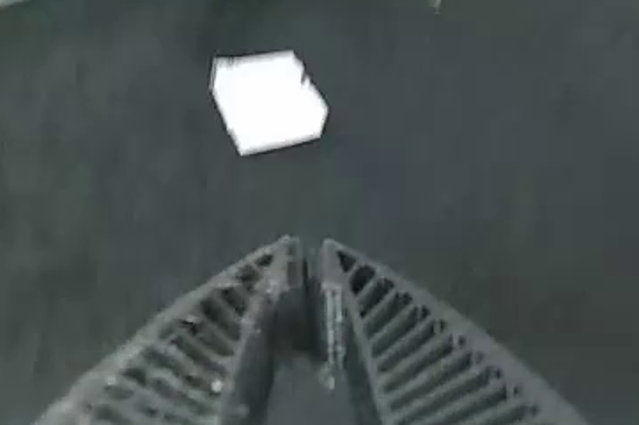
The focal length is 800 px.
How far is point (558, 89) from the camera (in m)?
0.23
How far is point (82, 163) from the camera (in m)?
0.20
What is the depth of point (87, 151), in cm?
20.2
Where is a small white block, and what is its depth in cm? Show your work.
Pixel: (268, 101)
Edge pixels: (218, 110), (315, 87)
Size in pixels = sqrt((315 - 218)^2 + (110 - 87)^2) = 100 px
Actual size ≈ 2.7 cm
Distance = focal length * actual size / size in pixels = 800 * 2.7 / 100 = 21.6 cm
